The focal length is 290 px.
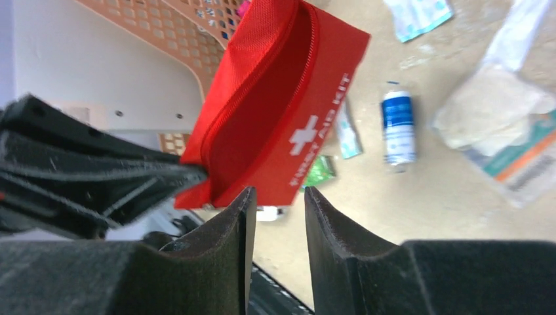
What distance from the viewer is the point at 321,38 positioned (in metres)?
0.185

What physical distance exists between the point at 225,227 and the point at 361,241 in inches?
1.64

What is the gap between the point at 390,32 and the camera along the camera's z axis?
35.5cm

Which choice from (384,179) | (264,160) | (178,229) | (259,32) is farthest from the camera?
(178,229)

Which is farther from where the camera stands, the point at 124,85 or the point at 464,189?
the point at 124,85

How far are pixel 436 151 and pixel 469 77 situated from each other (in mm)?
84

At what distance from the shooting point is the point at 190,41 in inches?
18.92

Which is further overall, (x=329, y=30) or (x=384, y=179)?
(x=384, y=179)

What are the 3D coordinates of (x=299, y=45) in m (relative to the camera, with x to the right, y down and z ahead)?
(0.010, -0.075, 0.182)

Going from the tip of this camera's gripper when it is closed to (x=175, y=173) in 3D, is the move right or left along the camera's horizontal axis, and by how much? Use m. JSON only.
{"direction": "left", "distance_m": 0.078}

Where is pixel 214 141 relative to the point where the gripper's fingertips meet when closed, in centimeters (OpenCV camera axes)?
(-4.7, -3.0, 5.2)

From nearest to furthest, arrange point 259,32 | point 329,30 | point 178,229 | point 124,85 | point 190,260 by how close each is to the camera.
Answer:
point 190,260 → point 259,32 → point 329,30 → point 124,85 → point 178,229

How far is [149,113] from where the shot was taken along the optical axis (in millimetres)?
431

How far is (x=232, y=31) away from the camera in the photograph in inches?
17.50

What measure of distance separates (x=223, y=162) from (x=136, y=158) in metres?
0.062

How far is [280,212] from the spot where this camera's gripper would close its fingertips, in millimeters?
312

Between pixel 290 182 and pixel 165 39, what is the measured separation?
13.41 inches

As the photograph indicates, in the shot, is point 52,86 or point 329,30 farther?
point 52,86

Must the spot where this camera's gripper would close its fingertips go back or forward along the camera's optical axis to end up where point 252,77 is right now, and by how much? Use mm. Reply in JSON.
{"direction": "forward", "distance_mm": 23}

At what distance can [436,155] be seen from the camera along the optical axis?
32.1 cm

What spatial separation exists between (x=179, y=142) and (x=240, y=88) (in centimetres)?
35.6

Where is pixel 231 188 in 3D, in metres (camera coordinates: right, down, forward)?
(-0.042, 0.021, 0.231)

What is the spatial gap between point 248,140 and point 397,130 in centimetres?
19.0

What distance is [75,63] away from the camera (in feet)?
1.292

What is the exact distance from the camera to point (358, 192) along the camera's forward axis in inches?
15.06

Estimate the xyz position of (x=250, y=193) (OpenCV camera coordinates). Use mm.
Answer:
(-15, 14, 130)

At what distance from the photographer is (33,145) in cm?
16.7
